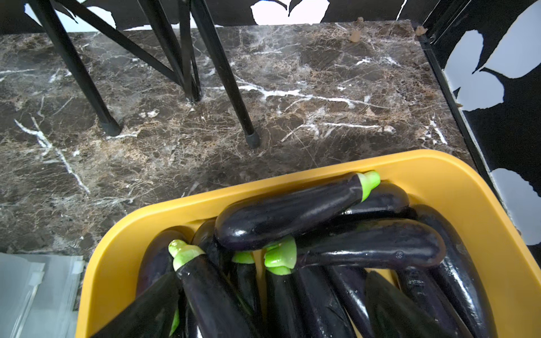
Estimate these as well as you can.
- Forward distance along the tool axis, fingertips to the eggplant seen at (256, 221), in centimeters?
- 6.8 centimeters.
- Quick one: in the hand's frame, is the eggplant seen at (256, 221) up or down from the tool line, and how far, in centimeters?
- 2.1 centimeters down.
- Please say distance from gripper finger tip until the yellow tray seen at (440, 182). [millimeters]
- 215 millimeters.
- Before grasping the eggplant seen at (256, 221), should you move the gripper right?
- No.
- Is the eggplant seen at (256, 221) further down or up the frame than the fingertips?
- Up.
